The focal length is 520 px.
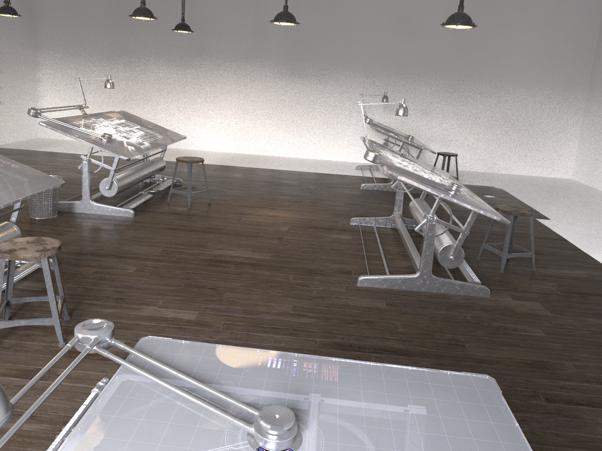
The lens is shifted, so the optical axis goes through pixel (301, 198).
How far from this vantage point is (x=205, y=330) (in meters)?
3.06

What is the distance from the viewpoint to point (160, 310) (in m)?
3.26

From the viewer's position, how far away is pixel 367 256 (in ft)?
15.0

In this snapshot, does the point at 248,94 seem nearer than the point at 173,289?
No

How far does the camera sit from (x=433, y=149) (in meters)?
9.94

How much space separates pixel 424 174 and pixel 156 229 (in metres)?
2.51

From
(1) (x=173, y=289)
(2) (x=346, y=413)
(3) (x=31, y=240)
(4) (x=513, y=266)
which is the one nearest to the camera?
(2) (x=346, y=413)

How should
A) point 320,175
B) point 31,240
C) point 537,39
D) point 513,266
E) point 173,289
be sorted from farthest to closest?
point 537,39 > point 320,175 > point 513,266 > point 173,289 > point 31,240

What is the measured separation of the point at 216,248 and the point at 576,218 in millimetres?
4756

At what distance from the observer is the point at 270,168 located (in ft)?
28.5

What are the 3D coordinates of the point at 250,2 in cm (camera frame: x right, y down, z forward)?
(-92, -361, 956)

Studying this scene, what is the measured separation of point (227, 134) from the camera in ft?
33.2

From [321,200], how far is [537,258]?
2668 millimetres

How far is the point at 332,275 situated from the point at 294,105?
6325 millimetres

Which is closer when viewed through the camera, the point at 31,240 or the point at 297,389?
the point at 297,389

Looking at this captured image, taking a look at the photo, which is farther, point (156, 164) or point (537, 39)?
point (537, 39)

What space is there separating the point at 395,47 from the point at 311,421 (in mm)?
9251

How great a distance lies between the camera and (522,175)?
390 inches

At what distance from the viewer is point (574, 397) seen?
264 cm

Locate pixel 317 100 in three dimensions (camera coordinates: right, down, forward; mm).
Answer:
(318, -1863, 9868)

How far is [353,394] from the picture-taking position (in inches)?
47.1

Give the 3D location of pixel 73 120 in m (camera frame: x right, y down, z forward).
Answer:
(-2.40, -0.82, 5.49)

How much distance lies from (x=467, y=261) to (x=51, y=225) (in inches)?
150
